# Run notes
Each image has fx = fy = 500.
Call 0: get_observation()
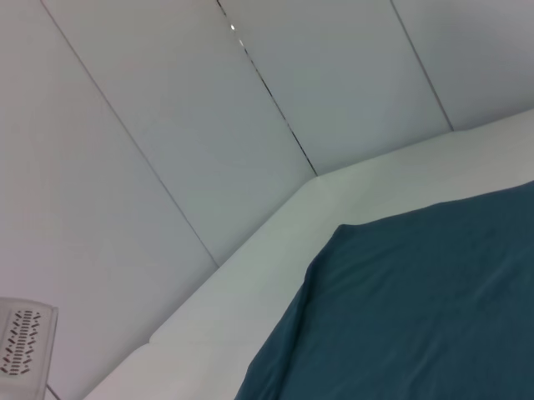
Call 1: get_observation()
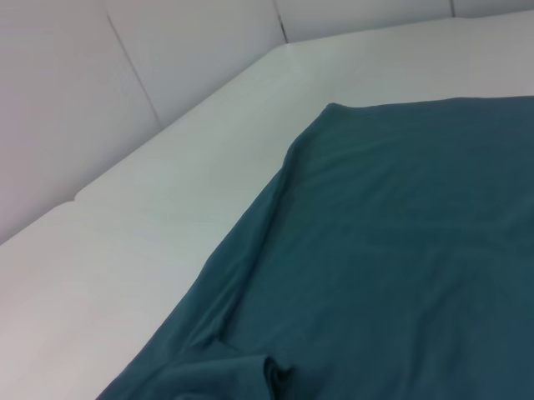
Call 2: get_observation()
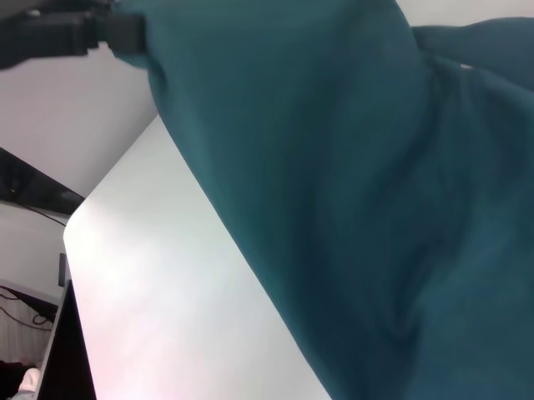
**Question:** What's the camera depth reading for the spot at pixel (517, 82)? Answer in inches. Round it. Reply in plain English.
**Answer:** About 12 inches.

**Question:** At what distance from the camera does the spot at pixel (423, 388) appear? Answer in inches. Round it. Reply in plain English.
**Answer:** The camera is 10 inches from the spot at pixel (423, 388).

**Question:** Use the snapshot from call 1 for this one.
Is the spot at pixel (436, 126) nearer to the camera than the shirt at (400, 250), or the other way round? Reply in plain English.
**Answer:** The shirt at (400, 250), it seems.

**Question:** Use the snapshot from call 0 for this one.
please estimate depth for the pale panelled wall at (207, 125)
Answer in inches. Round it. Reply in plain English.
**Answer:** I'd say 43 inches.

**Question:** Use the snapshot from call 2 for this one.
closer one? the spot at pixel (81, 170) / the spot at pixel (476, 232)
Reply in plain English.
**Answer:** The spot at pixel (476, 232), it seems.

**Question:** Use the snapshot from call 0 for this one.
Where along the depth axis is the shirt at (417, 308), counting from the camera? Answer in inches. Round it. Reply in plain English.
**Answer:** Depth: 21 inches.

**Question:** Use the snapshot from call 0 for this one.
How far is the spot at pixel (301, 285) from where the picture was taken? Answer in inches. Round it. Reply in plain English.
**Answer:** Estimated at 29 inches.

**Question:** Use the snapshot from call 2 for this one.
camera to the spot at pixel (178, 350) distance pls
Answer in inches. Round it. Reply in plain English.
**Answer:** The camera is 15 inches from the spot at pixel (178, 350).

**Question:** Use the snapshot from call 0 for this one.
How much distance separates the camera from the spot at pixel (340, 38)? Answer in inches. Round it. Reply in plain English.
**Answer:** Looks like 40 inches.

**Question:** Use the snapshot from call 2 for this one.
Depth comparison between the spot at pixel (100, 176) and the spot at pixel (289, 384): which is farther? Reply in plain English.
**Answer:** The spot at pixel (100, 176) is farther.

